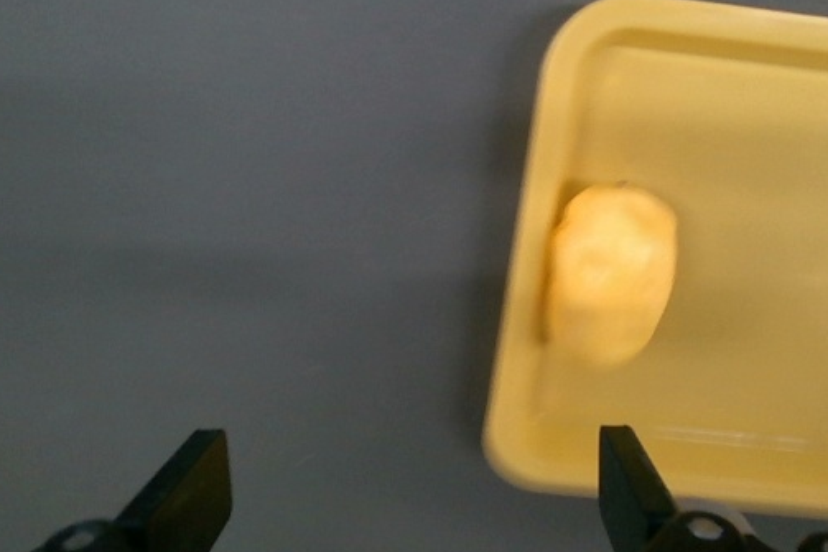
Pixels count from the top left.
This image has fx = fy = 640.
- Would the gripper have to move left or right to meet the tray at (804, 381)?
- Right.
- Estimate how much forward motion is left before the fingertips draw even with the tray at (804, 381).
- 0.196 m.
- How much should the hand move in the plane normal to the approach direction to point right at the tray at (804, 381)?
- 0.210 m right / 0.043 m down.
